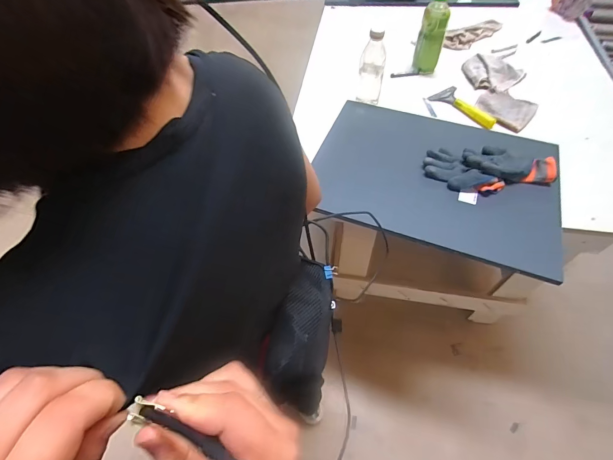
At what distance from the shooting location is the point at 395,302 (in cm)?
145.1

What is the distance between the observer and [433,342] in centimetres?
139.8

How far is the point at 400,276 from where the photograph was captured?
150.7cm

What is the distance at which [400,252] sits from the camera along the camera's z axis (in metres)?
1.493

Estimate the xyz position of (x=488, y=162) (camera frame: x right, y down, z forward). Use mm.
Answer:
(440, -163, 806)

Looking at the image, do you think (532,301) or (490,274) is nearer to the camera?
(532,301)

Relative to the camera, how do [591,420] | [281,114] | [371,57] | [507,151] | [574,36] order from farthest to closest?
[574,36], [591,420], [371,57], [507,151], [281,114]

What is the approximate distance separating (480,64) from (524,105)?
21.4cm

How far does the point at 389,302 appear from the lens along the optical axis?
1461mm

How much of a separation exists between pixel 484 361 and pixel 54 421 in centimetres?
146.8

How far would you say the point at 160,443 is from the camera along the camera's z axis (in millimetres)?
167

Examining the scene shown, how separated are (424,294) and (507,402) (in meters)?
0.468

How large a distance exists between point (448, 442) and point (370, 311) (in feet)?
1.764

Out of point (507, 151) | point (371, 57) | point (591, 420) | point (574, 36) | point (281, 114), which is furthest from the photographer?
point (574, 36)

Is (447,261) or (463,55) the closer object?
(463,55)

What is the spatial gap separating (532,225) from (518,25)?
1060 mm

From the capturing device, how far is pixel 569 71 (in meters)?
1.179

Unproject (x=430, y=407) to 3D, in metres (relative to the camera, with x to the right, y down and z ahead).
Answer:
(0.477, 0.681, 1.281)

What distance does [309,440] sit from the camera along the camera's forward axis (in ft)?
3.948

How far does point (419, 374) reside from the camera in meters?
1.359

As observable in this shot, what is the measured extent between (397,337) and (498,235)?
758 mm

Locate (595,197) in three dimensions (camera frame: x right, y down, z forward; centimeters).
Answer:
(79.1, -8.9, 91.5)

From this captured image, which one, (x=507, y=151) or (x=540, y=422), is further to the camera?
(x=540, y=422)
